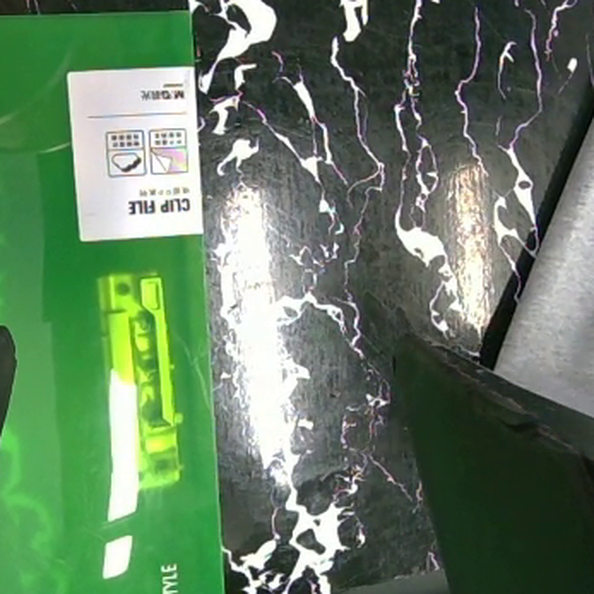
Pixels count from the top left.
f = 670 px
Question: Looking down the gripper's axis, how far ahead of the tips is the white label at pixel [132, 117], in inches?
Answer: Around 5.8 in forward.

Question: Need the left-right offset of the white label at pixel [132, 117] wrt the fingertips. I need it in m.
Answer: 0.033 m left, more or less.

